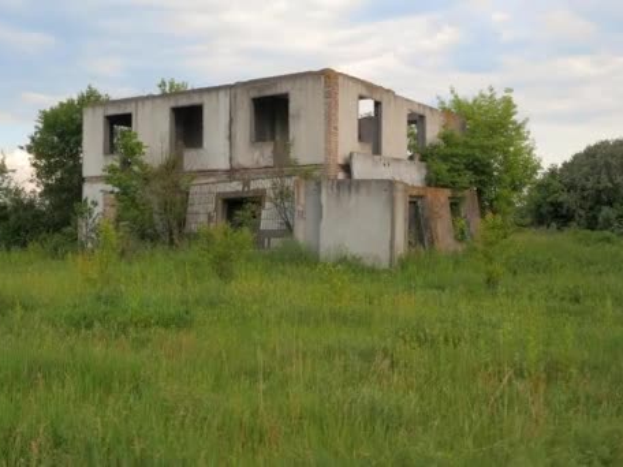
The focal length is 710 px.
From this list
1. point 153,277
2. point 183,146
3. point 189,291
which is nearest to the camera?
point 189,291

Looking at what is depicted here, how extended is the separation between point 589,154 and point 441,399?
3595 centimetres

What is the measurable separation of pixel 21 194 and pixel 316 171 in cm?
1076

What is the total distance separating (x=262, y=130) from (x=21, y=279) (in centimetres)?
1182

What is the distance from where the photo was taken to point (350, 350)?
6140 mm

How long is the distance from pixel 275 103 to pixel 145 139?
4.29 m

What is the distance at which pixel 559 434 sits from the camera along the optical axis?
3.93m

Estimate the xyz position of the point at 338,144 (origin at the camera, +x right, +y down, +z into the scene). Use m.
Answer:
(0.72, -2.43, 19.13)

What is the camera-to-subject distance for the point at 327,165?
61.8 feet

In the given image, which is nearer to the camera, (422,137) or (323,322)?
(323,322)

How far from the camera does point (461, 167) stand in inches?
890

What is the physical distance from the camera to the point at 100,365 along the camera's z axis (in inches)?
200

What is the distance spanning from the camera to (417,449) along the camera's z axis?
136 inches

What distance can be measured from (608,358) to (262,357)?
114 inches

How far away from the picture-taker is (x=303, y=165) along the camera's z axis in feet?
62.8

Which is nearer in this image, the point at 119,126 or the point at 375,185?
the point at 375,185

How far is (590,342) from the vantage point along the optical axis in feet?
21.7

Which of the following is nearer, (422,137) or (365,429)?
(365,429)

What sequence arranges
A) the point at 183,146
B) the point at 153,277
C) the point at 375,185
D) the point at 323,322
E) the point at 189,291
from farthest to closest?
the point at 183,146
the point at 375,185
the point at 153,277
the point at 189,291
the point at 323,322

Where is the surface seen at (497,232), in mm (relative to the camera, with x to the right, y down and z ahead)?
(3089, -12, 11720)

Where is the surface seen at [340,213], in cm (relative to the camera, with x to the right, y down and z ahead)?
(64, -43, 1537)

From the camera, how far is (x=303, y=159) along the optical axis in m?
19.3

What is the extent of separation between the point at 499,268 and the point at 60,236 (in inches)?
525
